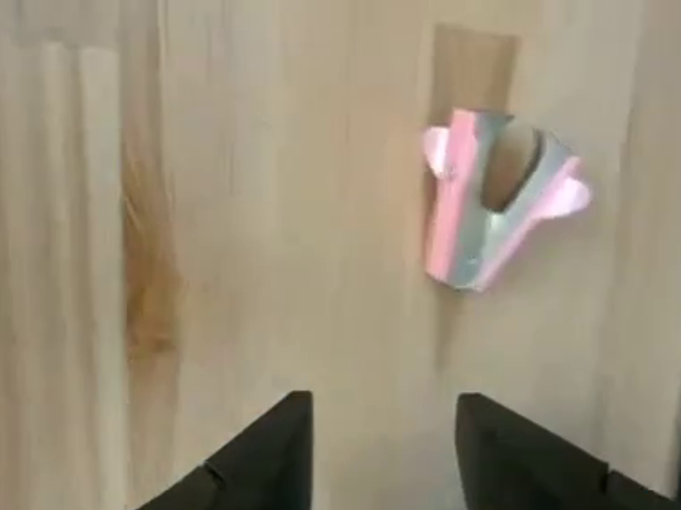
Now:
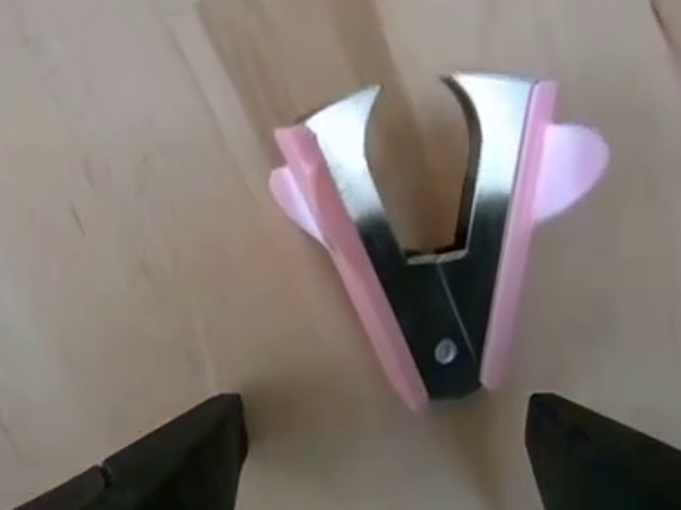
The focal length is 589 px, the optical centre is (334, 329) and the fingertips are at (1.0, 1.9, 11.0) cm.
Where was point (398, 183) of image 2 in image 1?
[480, 168]
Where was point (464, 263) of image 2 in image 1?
[502, 220]
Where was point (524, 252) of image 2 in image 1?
[530, 229]
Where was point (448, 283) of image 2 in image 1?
[488, 227]
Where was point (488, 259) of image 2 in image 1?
[512, 225]
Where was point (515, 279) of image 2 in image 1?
[518, 242]
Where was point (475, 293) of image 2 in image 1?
[496, 239]
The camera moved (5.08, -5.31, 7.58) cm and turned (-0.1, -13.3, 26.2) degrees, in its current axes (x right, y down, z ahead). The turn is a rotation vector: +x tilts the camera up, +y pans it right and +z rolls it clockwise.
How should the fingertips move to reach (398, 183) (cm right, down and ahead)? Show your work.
Same point in image 1: (480, 168)
Lens distortion: small
Corrected for the turn = (480, 168) rotated by (0.1, 13.3, -26.2) degrees = (535, 72)
Shift in x = 535 − 398 = 137 px
Pixels from centre = 535 − 334 = 201 px
Depth = (focal length × move right − pixels from centre × move ahead) ÷ shift = (589 × 5.08 − 201 × 7.58) ÷ 137 = (2992.12 − 1523.58) ÷ 137 = 1468.54 ÷ 137 = 10.7 cm
Right of the camera = (x − centre x) × depth ÷ focal length = (398 − 334) × 10.7 ÷ 589 = 1.2 cm
Down from the camera = (y − centre y) × depth ÷ focal length = (183 − 329) × 10.7 ÷ 589 = -2.7 cm
From the fingertips = (right, down, depth) − fingertips = (1.2, -2.7, 10.7) − (1.0, 1.9, 11.0) = (0.2, -4.6, -0.3) cm
Would closing now pinch that exact spot? no
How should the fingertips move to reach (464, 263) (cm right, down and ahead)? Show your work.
Same point in image 1: (502, 220)
Lens distortion: small
Corrected for the turn = (502, 220) rotated by (0.1, 13.3, -26.2) degrees = (583, 108)
Shift in y = 108 − 263 = -155 px
Pixels from centre = 108 − 329 = -221 px
Depth = (focal length × move down − pixels from centre × move ahead) ÷ shift = (589 × (-5.31) − (-221) × 7.58) ÷ (-155) = (-3127.59 − (-1675.18)) ÷ (-155) = -1452.41 ÷ (-155) = 9.4 cm
Right of the camera = (x − centre x) × depth ÷ focal length = (464 − 334) × 9.4 ÷ 589 = 2.1 cm
Down from the camera = (y − centre y) × depth ÷ focal length = (263 − 329) × 9.4 ÷ 589 = -1.1 cm
From the fingertips = (right, down, depth) − fingertips = (2.1, -1.1, 9.4) − (1.0, 1.9, 11.0) = (1.1, -3.0, -1.6) cm
Would closing now pinch that exact spot? no
